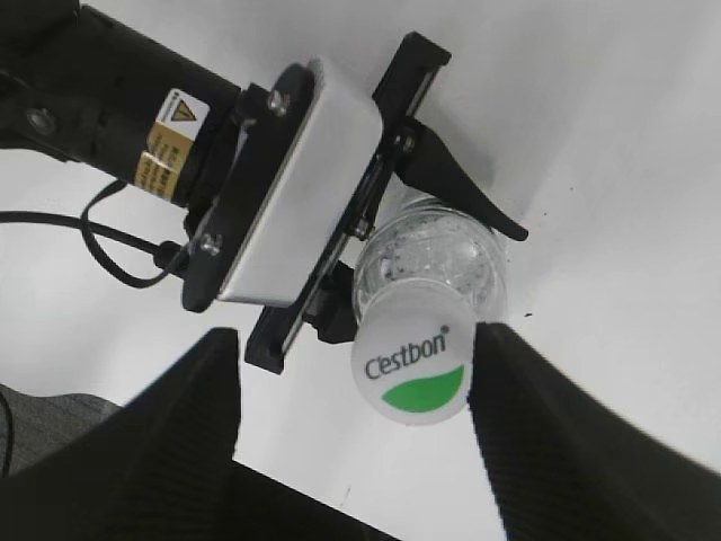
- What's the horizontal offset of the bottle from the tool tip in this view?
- Right 12 mm.
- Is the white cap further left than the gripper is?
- No.
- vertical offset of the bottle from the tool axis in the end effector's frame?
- Up 7 mm.
